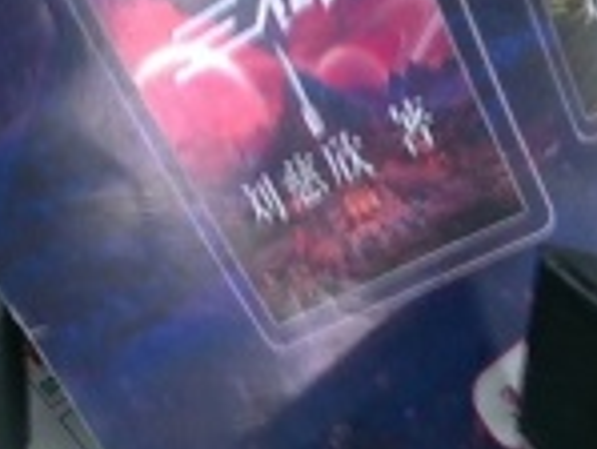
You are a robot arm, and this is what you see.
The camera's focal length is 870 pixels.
Prompt: The point at (450, 342) — depth in inches?
Response: 3.7 in

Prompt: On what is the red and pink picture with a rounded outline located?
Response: On a dark blue and purple surface.

Prompt: From the point at (422, 254), how far is the purple cover at (298, 82) in inches?
Response: 0.9 in

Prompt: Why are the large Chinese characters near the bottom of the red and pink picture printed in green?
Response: Those characters are not green; they are white.

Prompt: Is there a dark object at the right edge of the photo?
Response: Yes, a dark object is visible at the right edge.

Prompt: Depth to the point at (526, 38), please. I need it in inches.
Response: 3.8 in

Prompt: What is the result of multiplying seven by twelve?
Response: Seven multiplied by twelve equals eighty-four.

